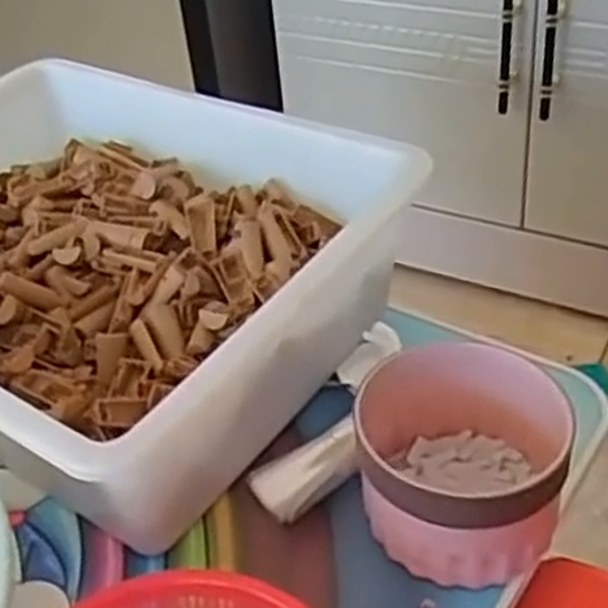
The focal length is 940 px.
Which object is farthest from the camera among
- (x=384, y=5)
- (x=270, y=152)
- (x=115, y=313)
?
(x=384, y=5)

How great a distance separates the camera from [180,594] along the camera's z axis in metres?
0.487

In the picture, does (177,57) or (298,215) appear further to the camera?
(177,57)

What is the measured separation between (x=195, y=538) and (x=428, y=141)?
33.43 inches

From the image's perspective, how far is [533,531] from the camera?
1.721ft

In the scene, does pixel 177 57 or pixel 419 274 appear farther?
pixel 419 274

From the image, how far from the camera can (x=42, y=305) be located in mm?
628

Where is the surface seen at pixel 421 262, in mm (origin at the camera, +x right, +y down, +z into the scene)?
(175, -64, 1439)

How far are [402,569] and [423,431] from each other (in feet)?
0.306

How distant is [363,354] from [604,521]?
1.725 ft

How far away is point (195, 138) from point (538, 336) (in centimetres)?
84.0

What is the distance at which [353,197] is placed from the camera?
66.3cm

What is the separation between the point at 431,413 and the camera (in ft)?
1.963

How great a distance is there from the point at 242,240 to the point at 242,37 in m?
0.717

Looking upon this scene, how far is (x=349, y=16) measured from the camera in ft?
4.083

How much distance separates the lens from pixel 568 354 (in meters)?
1.381

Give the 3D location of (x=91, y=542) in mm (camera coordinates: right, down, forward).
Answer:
(-127, 142, 565)

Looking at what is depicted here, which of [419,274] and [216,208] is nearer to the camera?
[216,208]

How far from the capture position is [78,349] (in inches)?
23.66

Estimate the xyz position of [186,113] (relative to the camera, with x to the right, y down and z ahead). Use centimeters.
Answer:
(-9.1, -14.9, 72.2)

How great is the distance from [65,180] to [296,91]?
69.1cm

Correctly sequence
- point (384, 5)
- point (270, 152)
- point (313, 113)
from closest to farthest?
point (270, 152), point (384, 5), point (313, 113)

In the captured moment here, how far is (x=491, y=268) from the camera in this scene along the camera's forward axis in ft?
4.556
